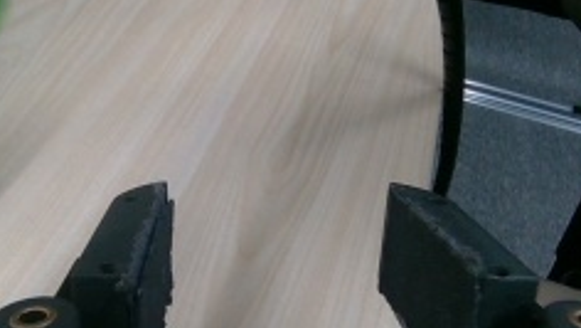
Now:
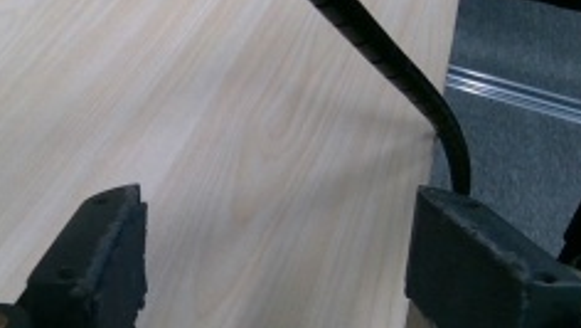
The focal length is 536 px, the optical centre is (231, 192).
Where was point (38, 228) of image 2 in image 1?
[52, 265]
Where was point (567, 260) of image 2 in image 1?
[558, 274]
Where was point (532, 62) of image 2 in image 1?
[522, 70]
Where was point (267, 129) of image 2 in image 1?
[269, 163]
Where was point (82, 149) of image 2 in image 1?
[92, 185]
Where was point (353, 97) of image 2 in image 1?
[351, 129]
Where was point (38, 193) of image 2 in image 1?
[50, 230]
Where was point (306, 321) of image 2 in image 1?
out of view
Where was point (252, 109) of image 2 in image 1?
[255, 143]
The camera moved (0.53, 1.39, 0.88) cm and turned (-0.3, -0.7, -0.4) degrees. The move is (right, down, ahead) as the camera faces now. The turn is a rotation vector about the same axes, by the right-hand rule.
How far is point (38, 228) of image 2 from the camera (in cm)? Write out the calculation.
Match in image 1: (52, 265)
Lens distortion: small
Corrected for the turn = (52, 265) rotated by (0.3, 0.7, 0.4) degrees = (59, 261)
Disparity in y = 261 - 228 = 33 px
Pixels from centre = 261 - 192 = 69 px
Depth = (focal length × move down - pixels from centre × move ahead) / disparity = (536 × 1.39 - 69 × 0.88) / 33 = (745.04 - 60.72) / 33 = 684.32 / 33 = 20.7 cm
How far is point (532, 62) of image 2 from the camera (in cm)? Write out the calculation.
Match in image 1: (522, 70)
Lens distortion: small
Corrected for the turn = (522, 70) rotated by (0.3, 0.7, 0.4) degrees = (532, 68)
Disparity in y = 68 - 62 = 6 px, too small to triangulate
Depth by eye ≈ 143.3 cm
